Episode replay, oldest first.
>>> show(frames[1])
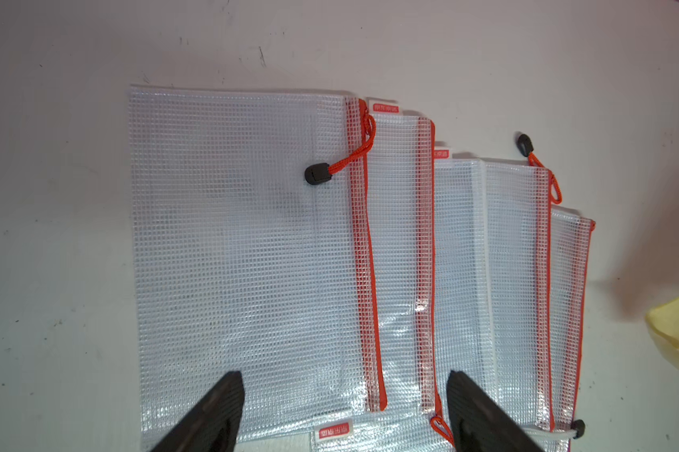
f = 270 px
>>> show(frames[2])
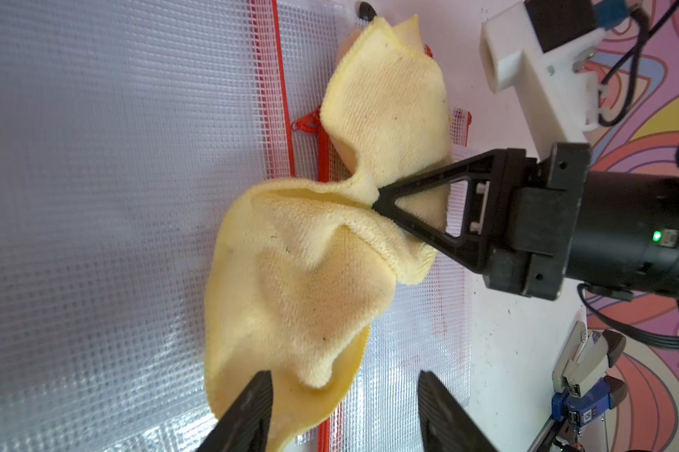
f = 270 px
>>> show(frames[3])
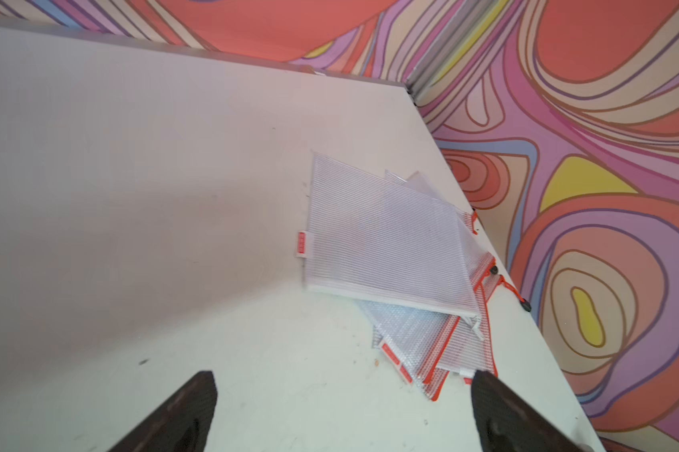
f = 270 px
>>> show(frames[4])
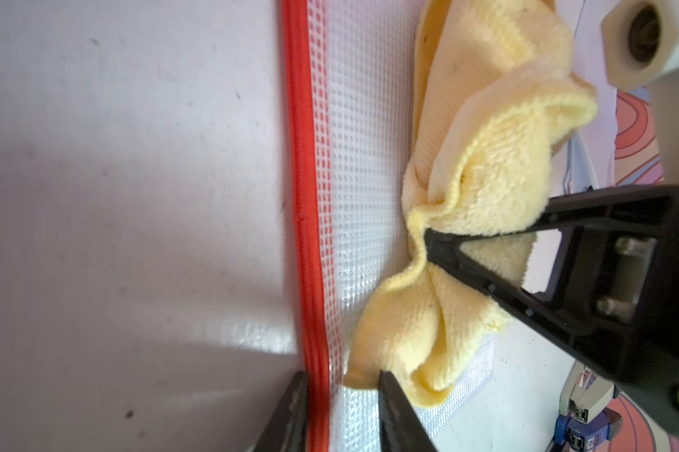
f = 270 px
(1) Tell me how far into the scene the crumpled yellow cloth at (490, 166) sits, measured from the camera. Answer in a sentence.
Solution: The z-distance from the camera to the crumpled yellow cloth at (490, 166) is 0.087 m.
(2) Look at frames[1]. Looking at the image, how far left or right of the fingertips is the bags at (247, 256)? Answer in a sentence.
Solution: For the fingers to line up with the bags at (247, 256), the hand should shift 0.071 m to the left.
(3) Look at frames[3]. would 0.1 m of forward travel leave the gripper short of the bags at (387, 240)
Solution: yes
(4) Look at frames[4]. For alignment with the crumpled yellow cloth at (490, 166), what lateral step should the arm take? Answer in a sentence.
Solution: The arm's lateral step to align the jaws with the crumpled yellow cloth at (490, 166) is 0.049 m to the right.
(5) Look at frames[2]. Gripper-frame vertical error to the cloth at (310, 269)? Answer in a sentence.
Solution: In end-effector coordinates, the vertical delta from the gripper's pointing axis to the cloth at (310, 269) is 0.007 m up.
